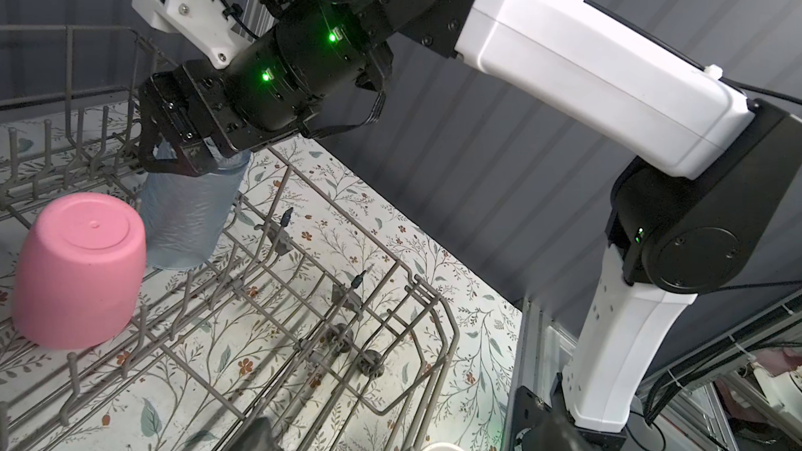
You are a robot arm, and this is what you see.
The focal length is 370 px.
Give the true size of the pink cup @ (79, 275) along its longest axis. About 119 mm
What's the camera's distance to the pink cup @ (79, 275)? About 248 mm
